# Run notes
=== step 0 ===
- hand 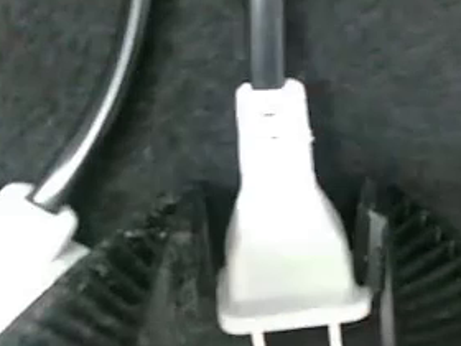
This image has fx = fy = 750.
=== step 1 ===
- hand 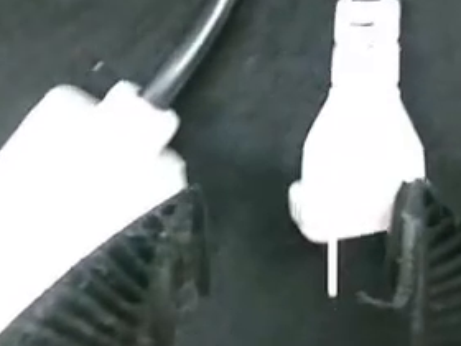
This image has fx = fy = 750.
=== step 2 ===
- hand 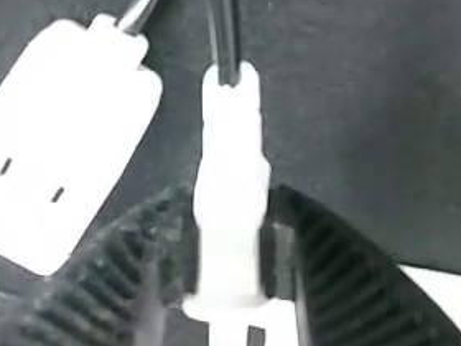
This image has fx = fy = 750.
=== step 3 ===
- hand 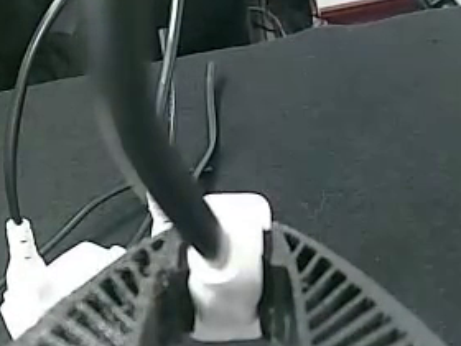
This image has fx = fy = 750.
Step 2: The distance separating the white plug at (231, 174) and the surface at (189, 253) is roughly 1.4 cm.
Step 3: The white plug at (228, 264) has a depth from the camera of 12.1 cm.
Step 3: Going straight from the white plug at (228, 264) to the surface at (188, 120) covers 28.3 cm.
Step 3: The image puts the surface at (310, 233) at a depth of 31.9 cm.
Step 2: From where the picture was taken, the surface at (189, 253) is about 12.1 cm away.
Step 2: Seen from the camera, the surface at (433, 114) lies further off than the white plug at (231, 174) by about 4.2 cm.
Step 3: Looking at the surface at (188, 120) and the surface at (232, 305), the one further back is the surface at (188, 120).
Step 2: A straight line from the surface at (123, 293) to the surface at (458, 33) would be 8.9 cm long.
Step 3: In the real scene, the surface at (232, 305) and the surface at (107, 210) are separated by 24.1 cm, point to point.
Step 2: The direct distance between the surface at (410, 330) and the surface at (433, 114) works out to 7.5 cm.
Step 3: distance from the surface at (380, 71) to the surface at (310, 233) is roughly 12.1 cm
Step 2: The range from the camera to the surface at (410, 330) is 9.7 cm.
